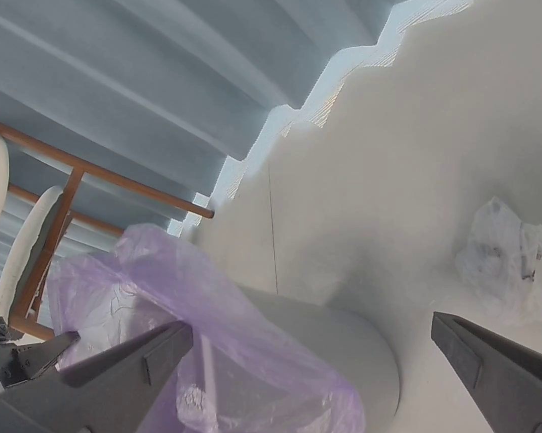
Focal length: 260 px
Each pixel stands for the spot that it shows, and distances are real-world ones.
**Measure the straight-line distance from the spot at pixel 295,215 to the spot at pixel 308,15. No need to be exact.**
43 cm

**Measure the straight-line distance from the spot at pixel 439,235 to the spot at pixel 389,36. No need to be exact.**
48 cm

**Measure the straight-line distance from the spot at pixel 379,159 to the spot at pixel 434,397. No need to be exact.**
34 cm

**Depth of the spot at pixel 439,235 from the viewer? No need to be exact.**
27 cm

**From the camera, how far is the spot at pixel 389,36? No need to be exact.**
46 cm

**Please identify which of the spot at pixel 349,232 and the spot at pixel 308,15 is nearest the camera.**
the spot at pixel 349,232

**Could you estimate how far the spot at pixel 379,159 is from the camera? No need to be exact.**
39 cm

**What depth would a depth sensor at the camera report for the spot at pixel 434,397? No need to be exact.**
21 cm

